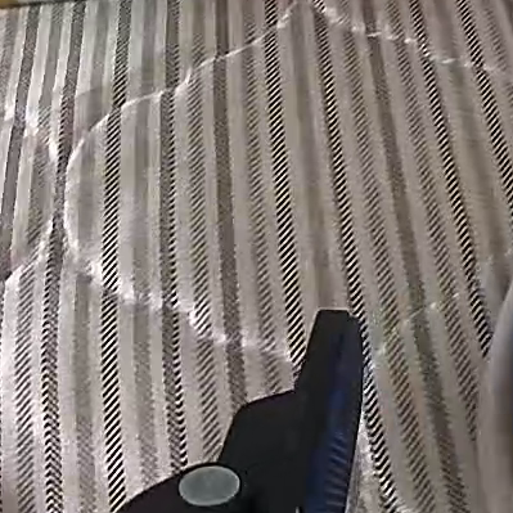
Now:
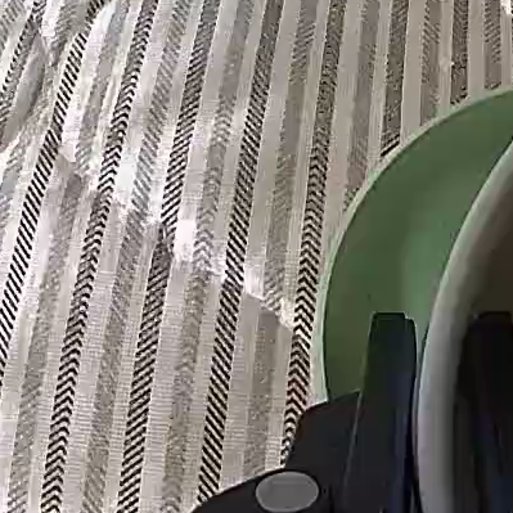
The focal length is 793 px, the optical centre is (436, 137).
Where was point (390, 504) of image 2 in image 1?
on the gripper
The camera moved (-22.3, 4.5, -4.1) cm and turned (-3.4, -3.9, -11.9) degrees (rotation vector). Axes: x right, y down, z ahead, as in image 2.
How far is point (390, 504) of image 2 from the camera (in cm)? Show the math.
In image 1: it moves with the camera, so can't triangulate
Depth ≈ 7.7 cm
